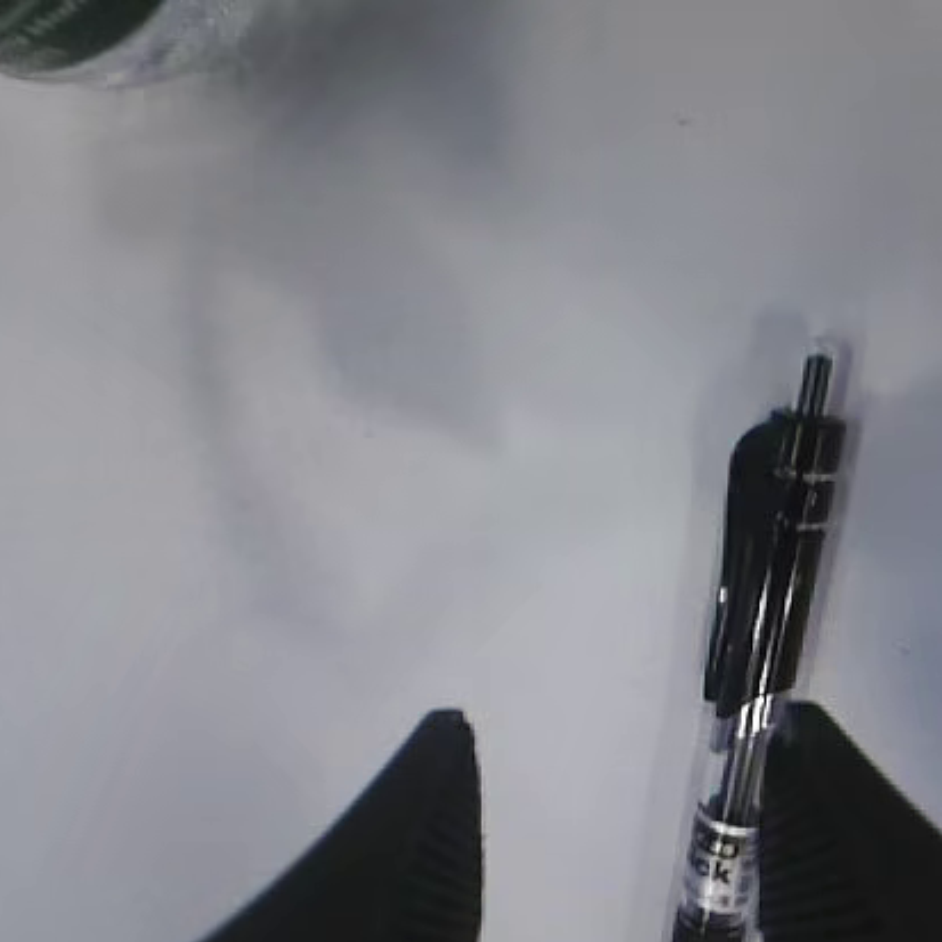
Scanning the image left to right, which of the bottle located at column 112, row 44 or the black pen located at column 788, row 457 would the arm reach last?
The black pen
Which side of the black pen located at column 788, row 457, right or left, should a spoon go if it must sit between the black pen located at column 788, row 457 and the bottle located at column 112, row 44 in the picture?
Left
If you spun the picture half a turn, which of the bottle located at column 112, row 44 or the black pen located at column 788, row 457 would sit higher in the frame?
The black pen
